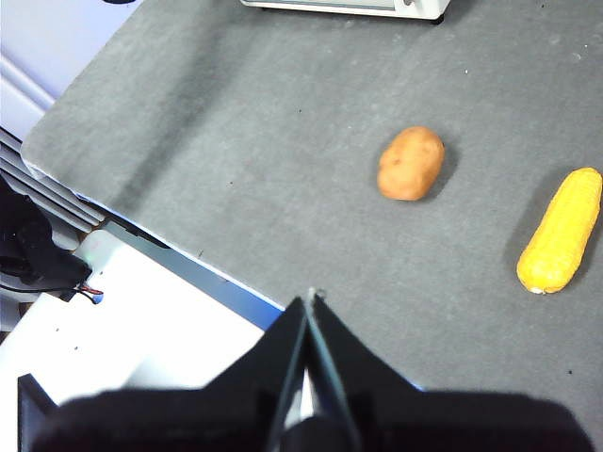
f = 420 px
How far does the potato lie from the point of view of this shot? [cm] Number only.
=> 44.0
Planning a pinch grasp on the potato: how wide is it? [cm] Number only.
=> 6.1
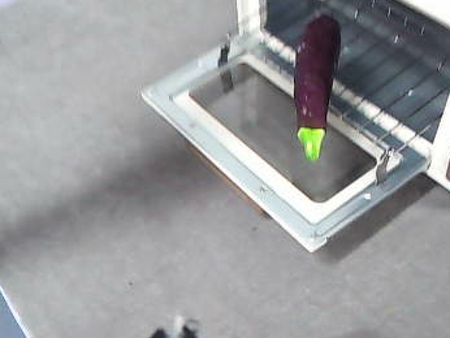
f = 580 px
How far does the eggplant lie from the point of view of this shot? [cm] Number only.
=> 59.4
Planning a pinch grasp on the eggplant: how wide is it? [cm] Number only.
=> 3.5
